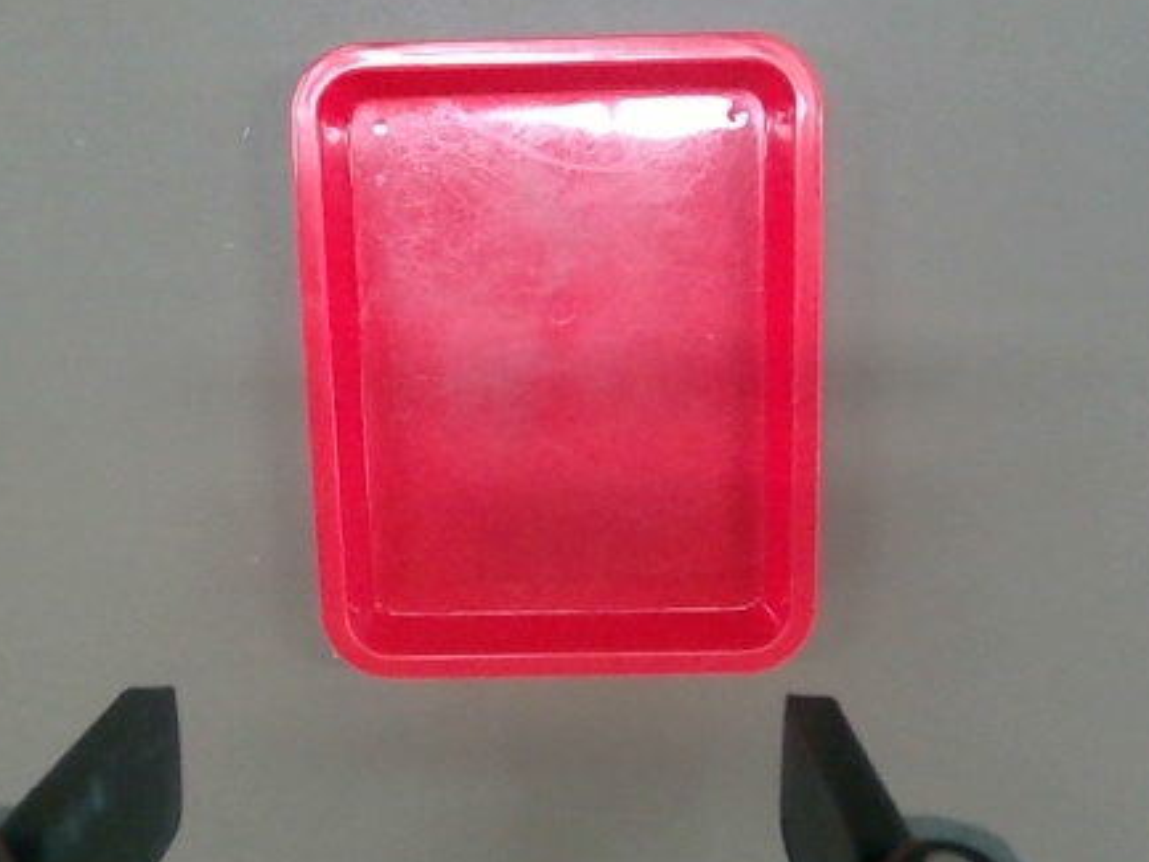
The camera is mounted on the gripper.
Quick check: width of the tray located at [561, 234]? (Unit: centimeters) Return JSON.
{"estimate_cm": 26.3}

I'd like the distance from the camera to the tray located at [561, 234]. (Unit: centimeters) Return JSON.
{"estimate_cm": 54.4}

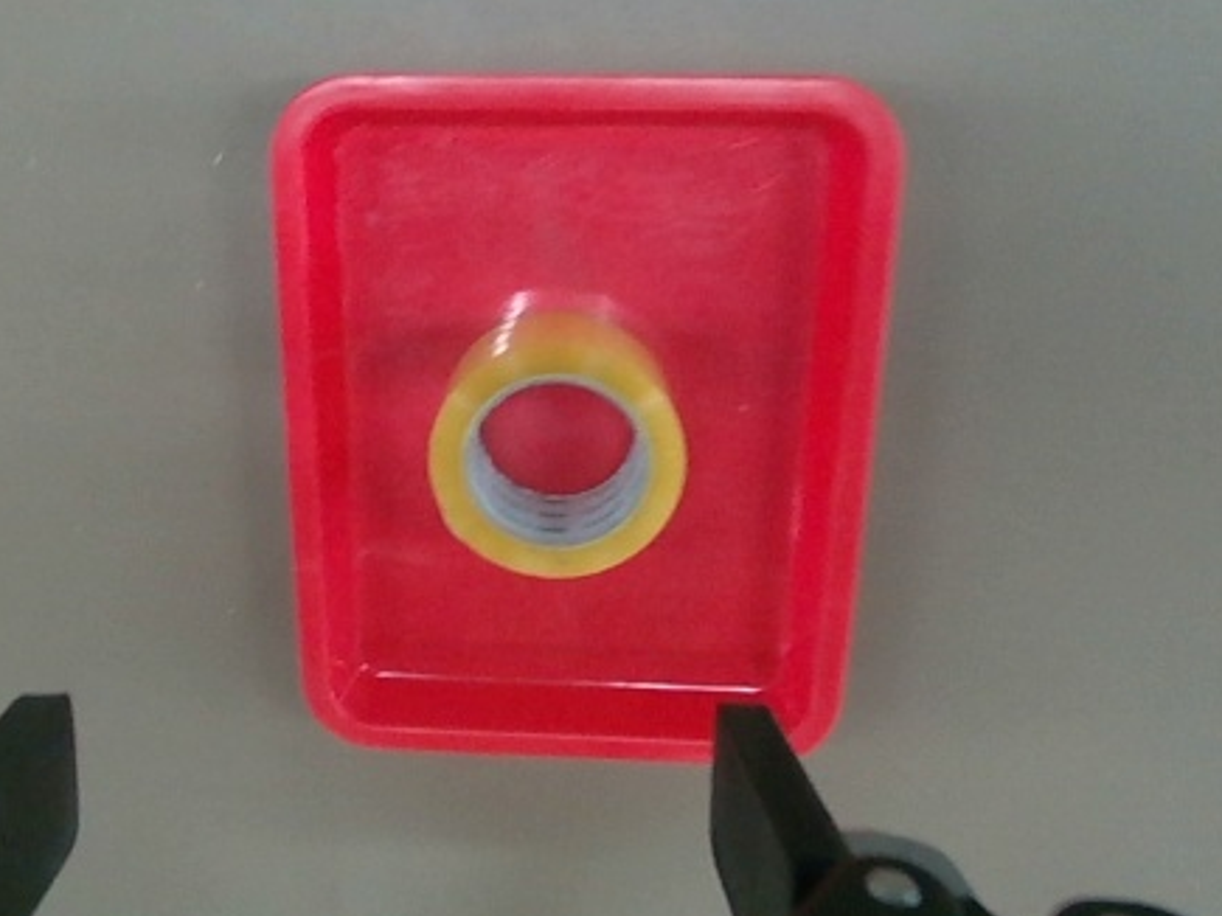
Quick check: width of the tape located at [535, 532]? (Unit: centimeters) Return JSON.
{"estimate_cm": 11.0}

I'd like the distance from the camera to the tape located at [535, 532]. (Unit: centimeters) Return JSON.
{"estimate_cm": 49.6}

